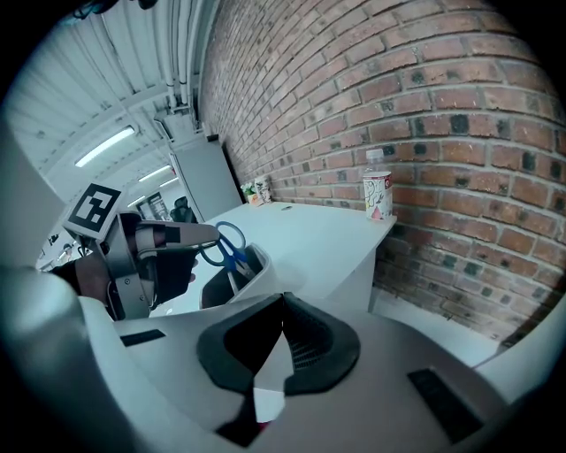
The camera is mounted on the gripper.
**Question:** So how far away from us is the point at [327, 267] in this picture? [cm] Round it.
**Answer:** roughly 24 centimetres

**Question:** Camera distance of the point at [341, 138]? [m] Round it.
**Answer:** roughly 0.36 metres

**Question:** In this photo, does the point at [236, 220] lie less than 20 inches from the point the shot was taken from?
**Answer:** no

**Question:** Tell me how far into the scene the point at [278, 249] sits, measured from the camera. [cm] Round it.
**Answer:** roughly 36 centimetres

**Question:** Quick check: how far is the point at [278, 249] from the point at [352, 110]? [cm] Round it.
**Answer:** roughly 45 centimetres

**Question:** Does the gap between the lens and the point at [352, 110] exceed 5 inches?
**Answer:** yes

